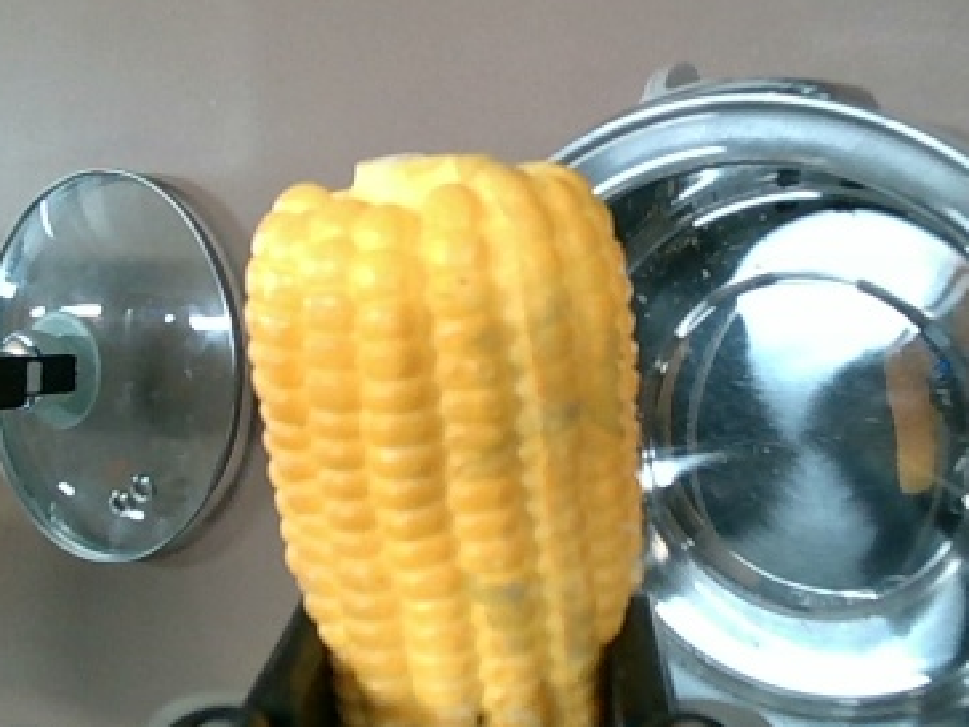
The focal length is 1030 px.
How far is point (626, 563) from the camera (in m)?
0.143
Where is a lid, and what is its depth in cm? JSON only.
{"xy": [110, 280], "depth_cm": 62.8}
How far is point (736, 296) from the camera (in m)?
0.400
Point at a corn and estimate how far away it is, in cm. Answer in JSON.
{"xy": [435, 312], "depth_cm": 12.2}
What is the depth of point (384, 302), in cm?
12.1
